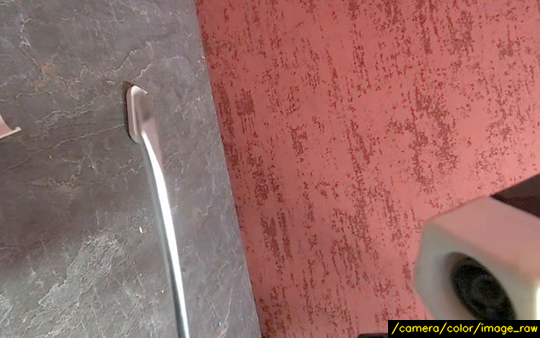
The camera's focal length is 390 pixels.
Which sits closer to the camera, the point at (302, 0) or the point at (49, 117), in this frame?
point at (49, 117)
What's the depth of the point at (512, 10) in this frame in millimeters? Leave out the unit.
590
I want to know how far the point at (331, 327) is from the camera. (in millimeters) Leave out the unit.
680
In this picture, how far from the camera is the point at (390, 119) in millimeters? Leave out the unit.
631
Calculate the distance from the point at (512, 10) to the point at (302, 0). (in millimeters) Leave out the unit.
264
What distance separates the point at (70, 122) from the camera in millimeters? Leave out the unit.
293
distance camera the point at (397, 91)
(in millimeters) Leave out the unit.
626
